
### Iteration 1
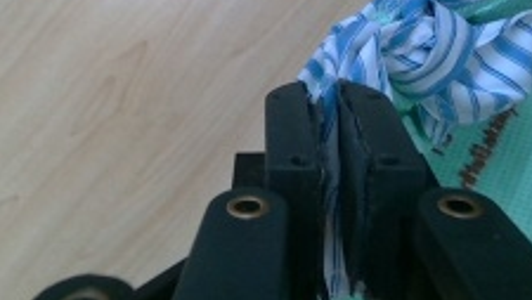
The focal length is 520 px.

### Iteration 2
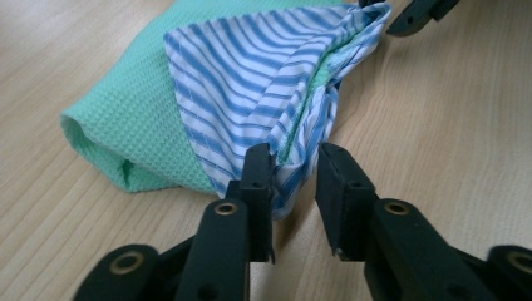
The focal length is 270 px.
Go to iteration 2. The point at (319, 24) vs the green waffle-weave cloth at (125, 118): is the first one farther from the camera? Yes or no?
yes
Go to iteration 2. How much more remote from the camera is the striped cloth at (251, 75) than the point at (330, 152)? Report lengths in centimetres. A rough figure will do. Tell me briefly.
The striped cloth at (251, 75) is 5 centimeters farther back.
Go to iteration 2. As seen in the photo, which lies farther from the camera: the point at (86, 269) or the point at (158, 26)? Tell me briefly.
My answer is the point at (158, 26).
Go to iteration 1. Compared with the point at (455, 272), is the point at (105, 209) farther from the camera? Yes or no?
yes
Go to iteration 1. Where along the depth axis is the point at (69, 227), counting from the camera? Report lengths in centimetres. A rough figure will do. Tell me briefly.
The camera is 24 centimeters from the point at (69, 227).
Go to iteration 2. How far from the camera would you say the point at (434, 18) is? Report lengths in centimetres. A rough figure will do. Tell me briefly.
Looks like 14 centimeters.
